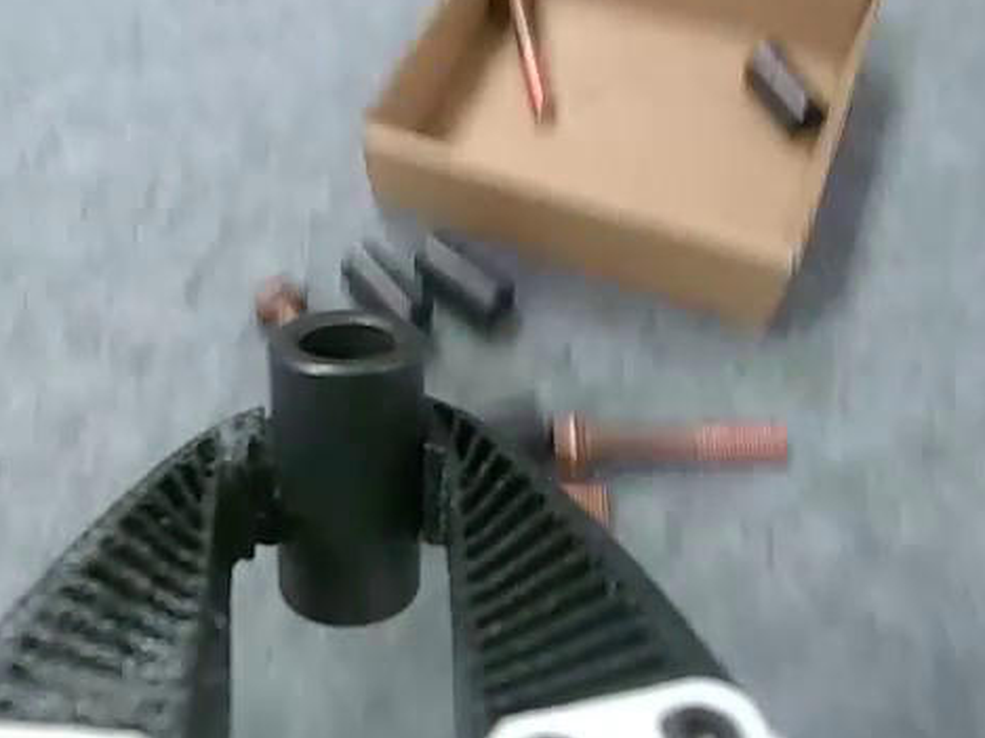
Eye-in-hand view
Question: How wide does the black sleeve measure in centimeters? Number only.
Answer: 2.0

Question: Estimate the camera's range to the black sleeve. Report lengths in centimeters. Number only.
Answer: 11.9

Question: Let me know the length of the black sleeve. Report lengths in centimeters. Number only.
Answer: 4.2

